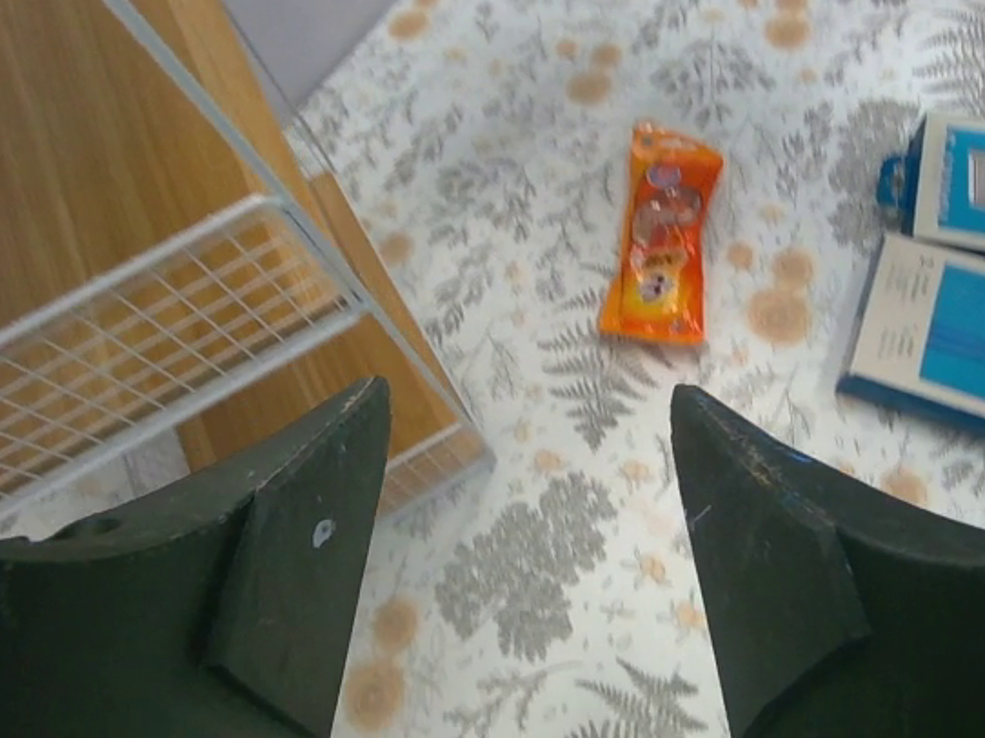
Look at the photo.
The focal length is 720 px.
Image-frame direction for moving the orange snack packet into line with the gripper: left or right?
1: right 2: left
2: left
Is the gripper's fingertip position past the orange snack packet after moving 6 in forward?
1: No 2: Yes
1: No
